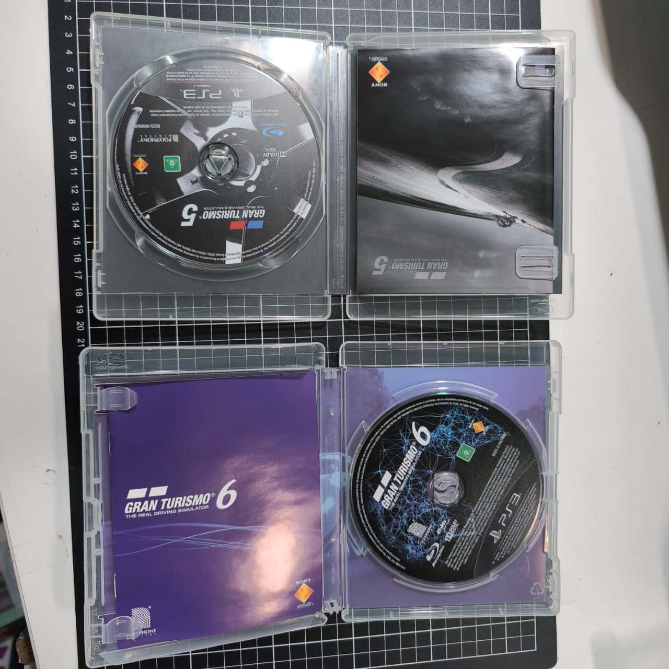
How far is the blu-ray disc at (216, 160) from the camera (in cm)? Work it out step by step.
Endpoints: (217, 49), (217, 270)
Real size ≈ 12.9 cm
Apparent size = 270 - 49 = 221 px
Focal length ≈ 590 px
Distance = focal length * real size / apparent size = 590 * 12.9 / 221 = 34.4 cm
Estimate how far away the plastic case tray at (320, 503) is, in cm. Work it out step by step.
Endpoints: (85, 506), (555, 500)
Real size ≈ 28.1 cm
Apparent size = sqrt((555 - 85)^2 + (506 - 500)^2) = 470 px
Distance = focal length * real size / apparent size = 590 * 28.1 / 470 = 35.3 cm
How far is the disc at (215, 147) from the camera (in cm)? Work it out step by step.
Endpoints: (215, 49), (215, 270)
Real size ≈ 12.9 cm
Apparent size = 270 - 49 = 221 px
Distance = focal length * real size / apparent size = 590 * 12.9 / 221 = 34.4 cm
